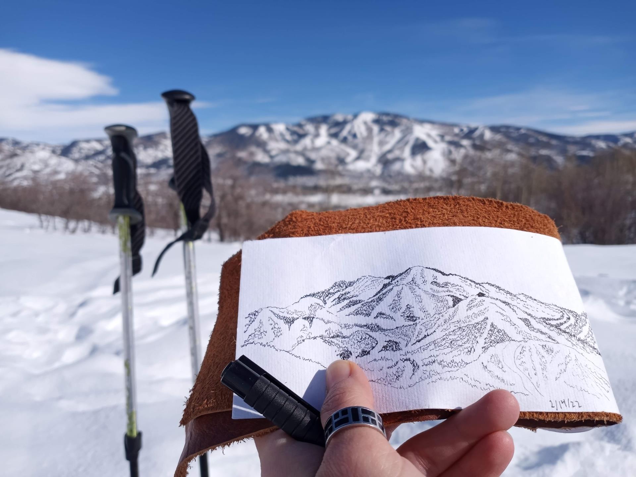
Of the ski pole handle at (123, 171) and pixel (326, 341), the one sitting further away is the ski pole handle at (123, 171).
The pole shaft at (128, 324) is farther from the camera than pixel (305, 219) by 6.1 inches.
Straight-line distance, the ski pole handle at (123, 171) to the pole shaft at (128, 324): 10.0 inches.
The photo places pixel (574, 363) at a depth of 19.9 inches.
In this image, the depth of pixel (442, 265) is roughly 21.4 inches.
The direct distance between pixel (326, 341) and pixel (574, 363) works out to 10.8 inches.
